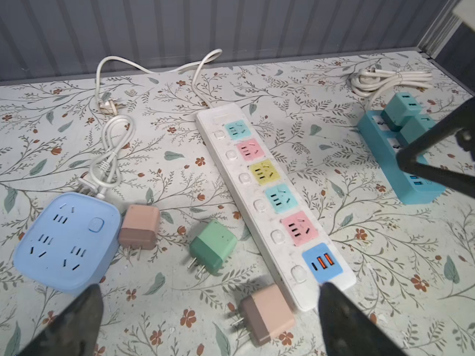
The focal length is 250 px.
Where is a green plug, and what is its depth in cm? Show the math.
Location: (213, 245)
Edges: (194, 238), (224, 259)
Size in pixels = √((224 - 194)² + (259 - 238)²) = 37 px
Actual size ≈ 4.1 cm
Depth = focal length × actual size / size in pixels = 250 × 4.1 / 37 = 27.7 cm
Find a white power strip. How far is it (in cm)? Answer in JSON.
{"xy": [304, 259], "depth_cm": 28.3}
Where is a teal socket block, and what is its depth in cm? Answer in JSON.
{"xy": [415, 191], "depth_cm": 34.4}
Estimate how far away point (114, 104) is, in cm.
42.7
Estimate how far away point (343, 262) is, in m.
0.282
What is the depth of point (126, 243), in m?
0.295
